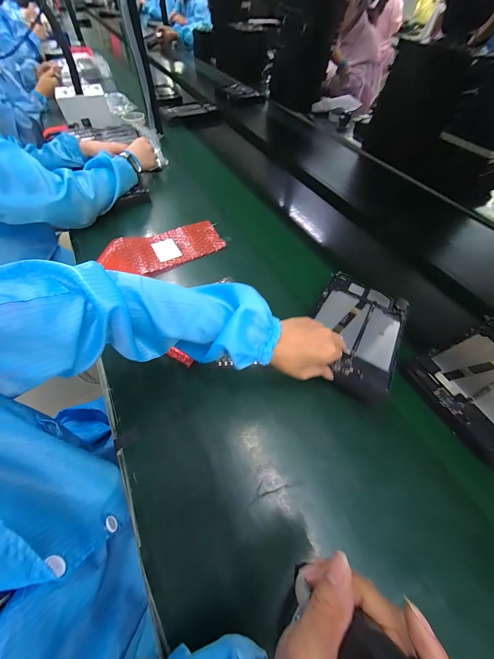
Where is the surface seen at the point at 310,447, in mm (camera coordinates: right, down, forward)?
(89, 165, 328)

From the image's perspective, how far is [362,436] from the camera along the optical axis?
33.7cm

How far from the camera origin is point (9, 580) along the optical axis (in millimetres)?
160

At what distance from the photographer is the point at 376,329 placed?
0.398m

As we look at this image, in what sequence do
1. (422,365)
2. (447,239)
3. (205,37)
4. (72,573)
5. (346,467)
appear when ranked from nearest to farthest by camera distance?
(72,573), (346,467), (422,365), (447,239), (205,37)

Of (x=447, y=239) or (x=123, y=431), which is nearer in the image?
(x=123, y=431)

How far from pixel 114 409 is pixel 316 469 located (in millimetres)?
303

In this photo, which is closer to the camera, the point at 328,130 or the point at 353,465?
the point at 353,465

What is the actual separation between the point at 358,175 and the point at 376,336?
2.563 ft

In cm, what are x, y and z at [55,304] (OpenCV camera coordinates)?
(-18.4, -2.4, 22.5)

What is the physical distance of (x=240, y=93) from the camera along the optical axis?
1.169m

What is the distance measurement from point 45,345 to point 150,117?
952mm

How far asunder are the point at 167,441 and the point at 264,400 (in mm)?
155

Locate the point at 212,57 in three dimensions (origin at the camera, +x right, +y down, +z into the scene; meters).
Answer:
(-0.221, -1.732, 1.494)

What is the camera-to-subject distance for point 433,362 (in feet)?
1.268

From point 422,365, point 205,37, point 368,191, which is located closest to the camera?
point 422,365

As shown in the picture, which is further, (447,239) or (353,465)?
(447,239)

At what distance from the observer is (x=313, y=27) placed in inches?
36.60

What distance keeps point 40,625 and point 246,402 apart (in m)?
0.272

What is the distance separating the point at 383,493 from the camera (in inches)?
12.06

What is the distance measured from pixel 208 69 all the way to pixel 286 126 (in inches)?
39.39

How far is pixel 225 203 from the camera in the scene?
2.086 feet

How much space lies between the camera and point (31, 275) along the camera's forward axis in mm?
237
